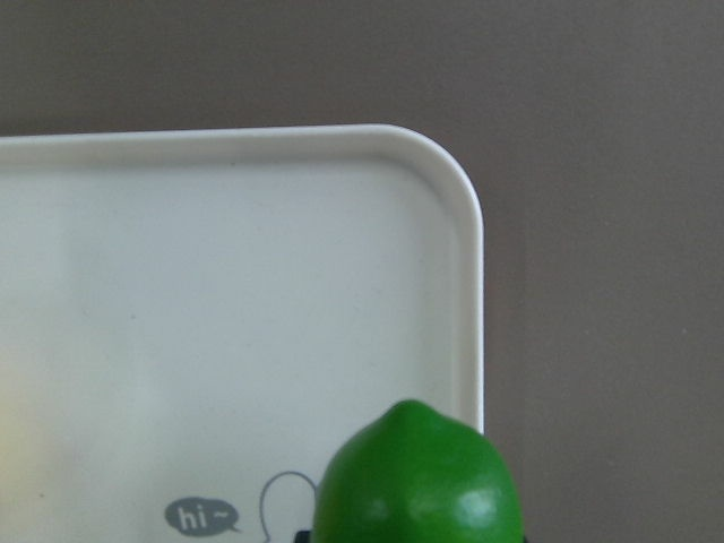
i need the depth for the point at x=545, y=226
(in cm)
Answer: 17.9 cm
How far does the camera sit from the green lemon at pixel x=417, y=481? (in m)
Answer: 0.112 m
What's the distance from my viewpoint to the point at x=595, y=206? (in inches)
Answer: 7.0 in
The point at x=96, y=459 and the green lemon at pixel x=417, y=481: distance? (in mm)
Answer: 144 mm
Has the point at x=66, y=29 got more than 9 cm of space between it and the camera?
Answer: Yes
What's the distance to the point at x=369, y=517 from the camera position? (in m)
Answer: 0.111 m
